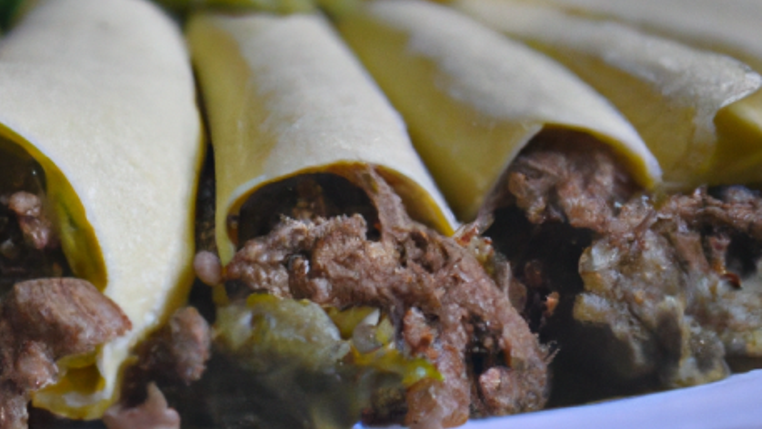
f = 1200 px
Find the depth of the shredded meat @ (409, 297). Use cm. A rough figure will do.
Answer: 13 cm.
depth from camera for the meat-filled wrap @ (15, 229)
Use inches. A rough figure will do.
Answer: 5 in.
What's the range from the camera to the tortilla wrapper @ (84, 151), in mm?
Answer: 131 mm.
